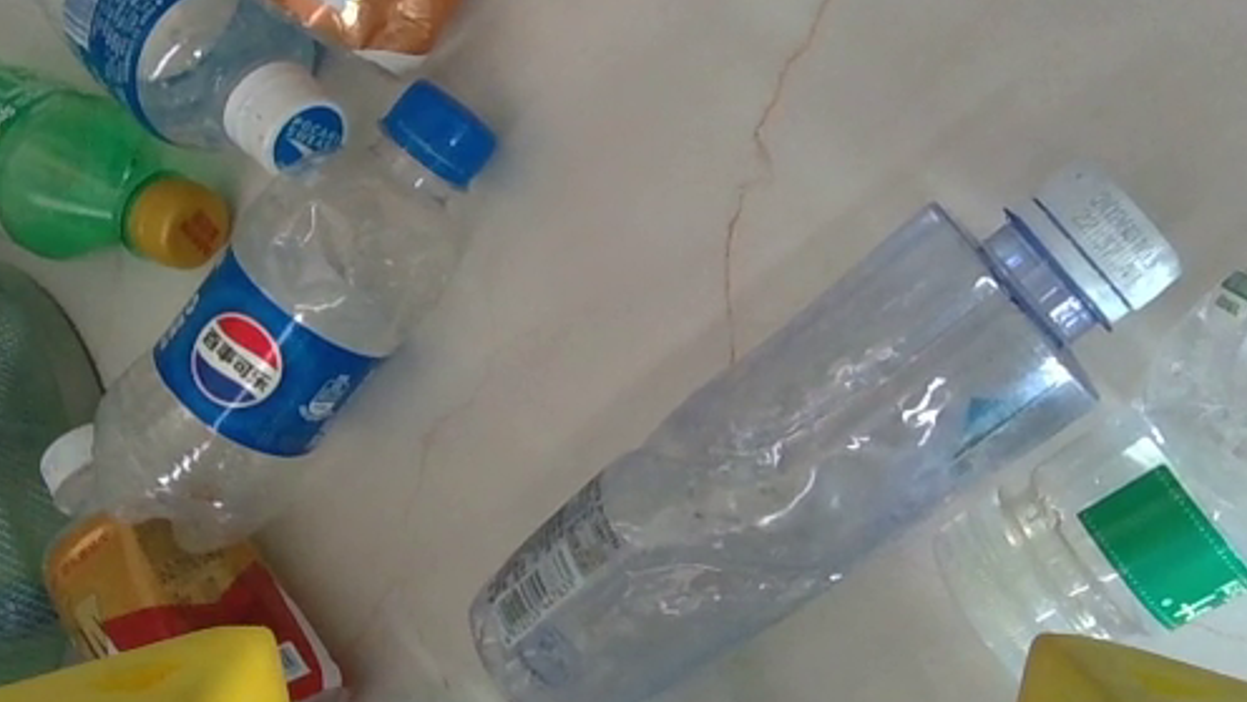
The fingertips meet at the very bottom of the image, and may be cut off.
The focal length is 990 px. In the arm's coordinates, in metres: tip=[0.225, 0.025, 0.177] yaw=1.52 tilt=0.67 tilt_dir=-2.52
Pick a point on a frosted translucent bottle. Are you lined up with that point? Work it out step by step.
Frosted translucent bottle: at (926, 371)
Where the gripper would land if it went straight down: (910, 513)
Gap right in the image ≈ 0.003 m
Gap up in the image ≈ 0.030 m
Image right, in the arm's axes = (cos(yaw), sin(yaw)) = (cos(1.52), sin(1.52)) = (0.051, 0.999)
Image up, in the arm's axes = (-sin(yaw), cos(yaw)) = (-0.999, 0.051)
Move = gap right * image right + gap up * image up = 0.003 * (0.051, 0.999) + 0.030 * (-0.999, 0.051) = (-0.030, 0.005) m
New position = tip + move = (0.225, 0.025) + (-0.030, 0.005) = (0.195, 0.030) m
Length of the move = sqrt((-0.030)^2 + 0.005^2) = 0.030 m
Lined up (within 0.02 m)? 0.030 >= 0.02, so no
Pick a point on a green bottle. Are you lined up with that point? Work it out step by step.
Green bottle: at (43, 162)
Where the gripper would land if it went straight down: (910, 513)
Gap right in the image ≈ -0.286 m
Gap up in the image ≈ 0.098 m
Image right, in the arm's axes = (cos(yaw), sin(yaw)) = (cos(1.52), sin(1.52)) = (0.051, 0.999)
Image up, in the arm's axes = (-sin(yaw), cos(yaw)) = (-0.999, 0.051)
Move = gap right * image right + gap up * image up = -0.286 * (0.051, 0.999) + 0.098 * (-0.999, 0.051) = (-0.112, -0.281) m
New position = tip + move = (0.225, 0.025) + (-0.112, -0.281) = (0.113, -0.256) m
Length of the move = sqrt((-0.112)^2 + (-0.281)^2) = 0.302 m
Lined up (within 0.02 m)? 0.302 >= 0.02, so no
